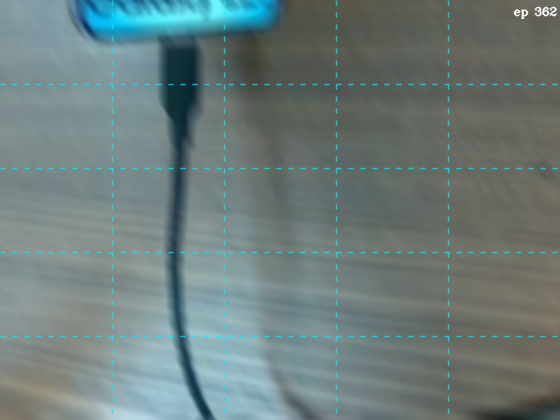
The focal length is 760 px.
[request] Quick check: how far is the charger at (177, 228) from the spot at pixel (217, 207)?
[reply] 18 mm
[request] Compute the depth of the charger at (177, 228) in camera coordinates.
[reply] 292 mm
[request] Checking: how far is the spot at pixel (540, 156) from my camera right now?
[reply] 242 mm
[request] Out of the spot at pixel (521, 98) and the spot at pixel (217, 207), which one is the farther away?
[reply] the spot at pixel (217, 207)
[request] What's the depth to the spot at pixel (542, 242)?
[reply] 250 mm
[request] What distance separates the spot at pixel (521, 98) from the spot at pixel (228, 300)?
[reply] 134 mm
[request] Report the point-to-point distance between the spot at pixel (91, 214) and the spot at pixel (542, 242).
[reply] 174 mm
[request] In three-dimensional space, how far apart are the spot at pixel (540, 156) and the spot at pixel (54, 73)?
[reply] 184 mm
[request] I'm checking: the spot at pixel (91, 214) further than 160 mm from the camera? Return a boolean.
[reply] true
